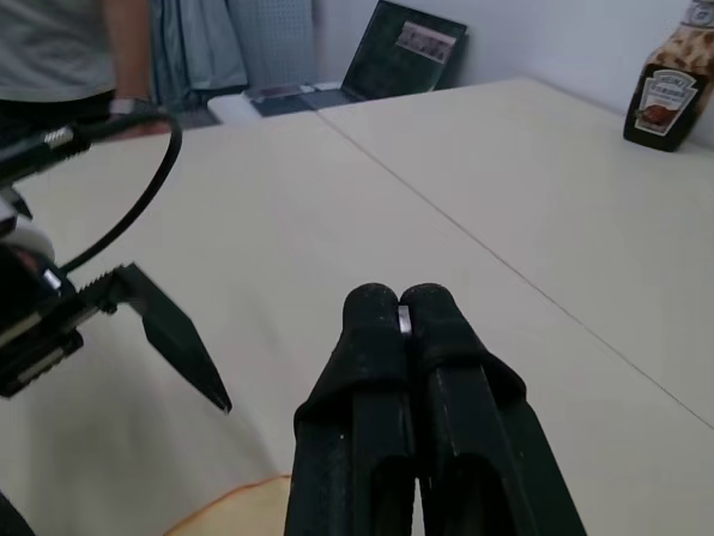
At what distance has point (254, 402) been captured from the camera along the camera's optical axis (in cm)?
27.0

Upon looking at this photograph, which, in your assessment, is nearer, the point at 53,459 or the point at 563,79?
the point at 53,459

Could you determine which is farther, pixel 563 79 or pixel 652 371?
pixel 563 79

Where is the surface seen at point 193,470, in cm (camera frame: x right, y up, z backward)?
(-8.2, -10.2, -23.6)

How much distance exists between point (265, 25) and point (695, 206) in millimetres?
1068

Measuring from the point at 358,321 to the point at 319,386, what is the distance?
1.6cm

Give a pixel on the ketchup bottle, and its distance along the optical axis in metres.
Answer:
(677,71), 0.510 metres

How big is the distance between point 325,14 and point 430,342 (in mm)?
1330

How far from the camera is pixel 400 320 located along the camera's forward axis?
0.287 feet

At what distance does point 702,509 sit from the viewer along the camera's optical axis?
0.757ft

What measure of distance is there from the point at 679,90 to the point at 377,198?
0.359 m

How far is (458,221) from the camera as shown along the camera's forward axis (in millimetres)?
425

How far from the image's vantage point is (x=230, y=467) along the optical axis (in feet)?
0.782

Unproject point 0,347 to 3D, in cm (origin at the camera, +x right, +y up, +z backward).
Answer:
(-12.6, -2.8, -16.4)

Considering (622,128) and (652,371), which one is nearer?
(652,371)

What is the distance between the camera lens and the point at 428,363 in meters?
0.069

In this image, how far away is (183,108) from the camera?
3.805 ft

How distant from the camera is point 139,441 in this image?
248mm
